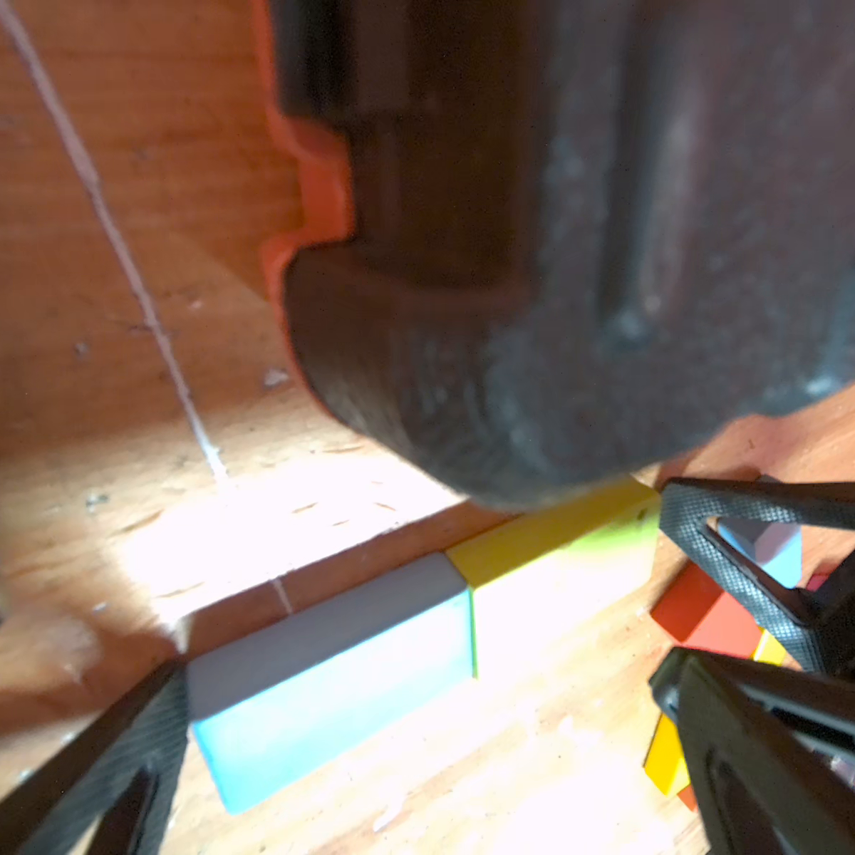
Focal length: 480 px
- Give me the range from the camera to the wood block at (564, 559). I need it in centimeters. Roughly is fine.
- 12 centimeters.
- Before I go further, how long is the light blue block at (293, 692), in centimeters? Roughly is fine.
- 6 centimeters.
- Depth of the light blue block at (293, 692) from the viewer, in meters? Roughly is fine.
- 0.09 meters.
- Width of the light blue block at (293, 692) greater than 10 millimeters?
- Yep.
